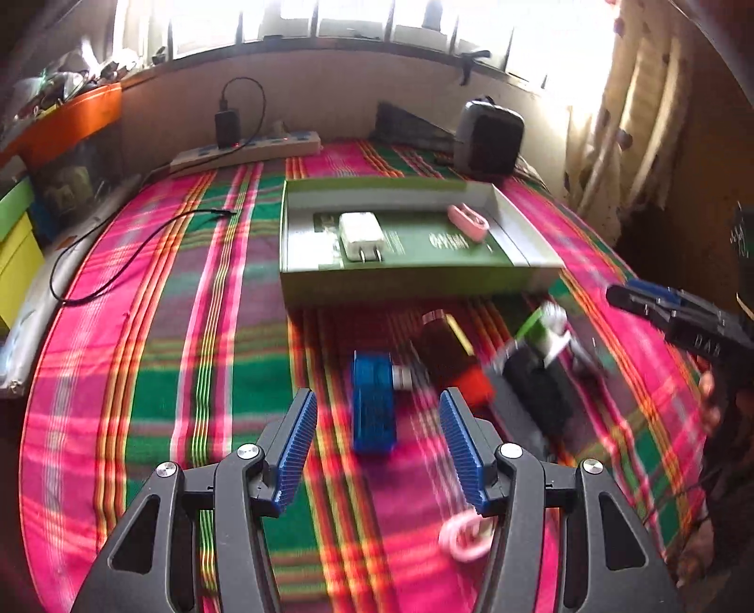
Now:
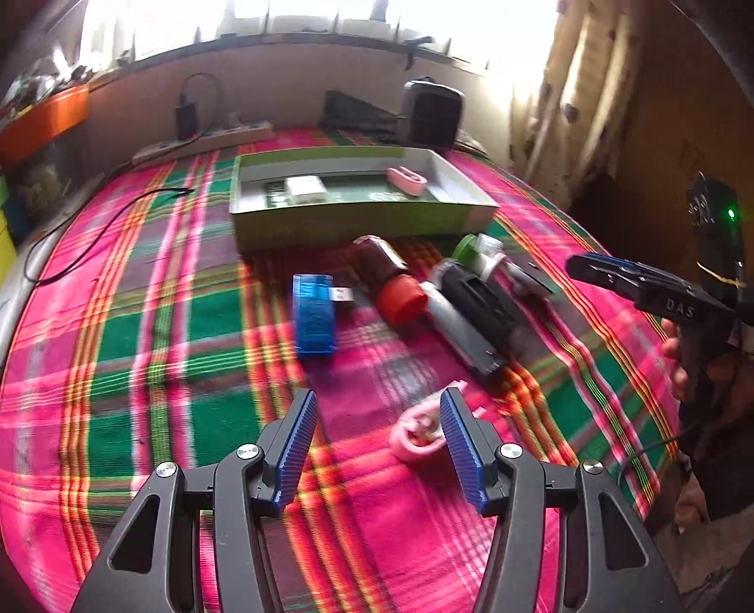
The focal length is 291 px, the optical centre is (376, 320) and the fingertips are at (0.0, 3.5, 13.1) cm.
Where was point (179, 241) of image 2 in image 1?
[219, 281]
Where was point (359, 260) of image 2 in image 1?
[424, 342]
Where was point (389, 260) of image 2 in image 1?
[458, 350]
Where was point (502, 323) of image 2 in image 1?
[559, 414]
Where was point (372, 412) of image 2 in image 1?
[425, 510]
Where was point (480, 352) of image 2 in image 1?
[534, 445]
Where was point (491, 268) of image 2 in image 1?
[557, 350]
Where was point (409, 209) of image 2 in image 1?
[476, 272]
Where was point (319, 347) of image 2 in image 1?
[378, 446]
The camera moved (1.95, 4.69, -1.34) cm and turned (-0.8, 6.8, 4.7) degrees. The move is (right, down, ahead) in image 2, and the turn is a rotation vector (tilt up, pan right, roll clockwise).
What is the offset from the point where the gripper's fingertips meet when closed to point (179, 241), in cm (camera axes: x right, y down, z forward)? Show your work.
Match in image 1: (219, 281)
Lens distortion: too large to triangulate
Estimated depth ≈ 20.6 cm
Right of the camera ≈ -17.3 cm
Down from the camera ≈ -6.9 cm
From the fingertips = (right, down, depth) − fingertips = (-17.3, -6.9, 20.6) − (0.0, 3.5, 13.1) = (-17.3, -10.4, 7.5) cm
Is that point where the fingertips would close? no
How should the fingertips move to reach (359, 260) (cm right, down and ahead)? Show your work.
Match in image 1: (424, 342)
Lens distortion: small
With the camera's turn undone = (424, 342) rotated by (0.8, -6.8, -4.7) degrees = (391, 335)
Disparity in y = 335 − 260 = 75 px
Pixels from centre = 335 − 320 = 15 px
Depth = (focal length × move down − pixels from centre × move ahead) ÷ disparity = (291 × 4.69 − 15 × (-1.34)) ÷ 75 = (1364.79 − (-20.1)) ÷ 75 = 1384.89 ÷ 75 = 18.5 cm
Right of the camera = (x − centre x) × depth ÷ focal length = (359 − 376) × 18.5 ÷ 291 = -1.1 cm
Down from the camera = (y − centre y) × depth ÷ focal length = (260 − 320) × 18.5 ÷ 291 = -3.8 cm
From the fingertips = (right, down, depth) − fingertips = (-1.1, -3.8, 18.5) − (0.0, 3.5, 13.1) = (-1.1, -7.3, 5.4) cm
Is that point where the fingertips would close? no
